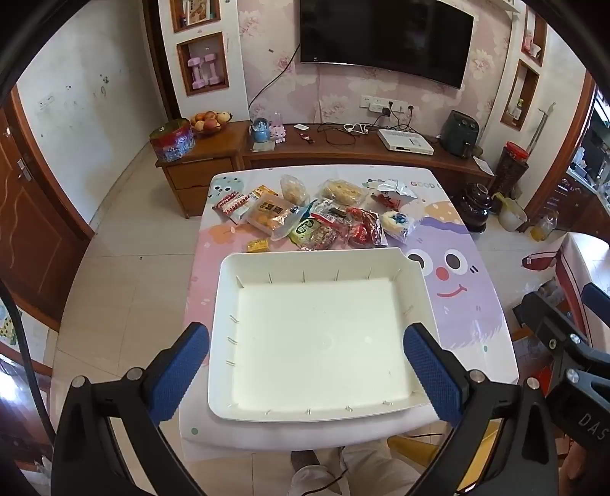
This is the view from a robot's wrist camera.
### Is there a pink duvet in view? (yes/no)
No.

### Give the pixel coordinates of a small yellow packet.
(258, 245)

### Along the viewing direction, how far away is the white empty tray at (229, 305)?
0.36m.

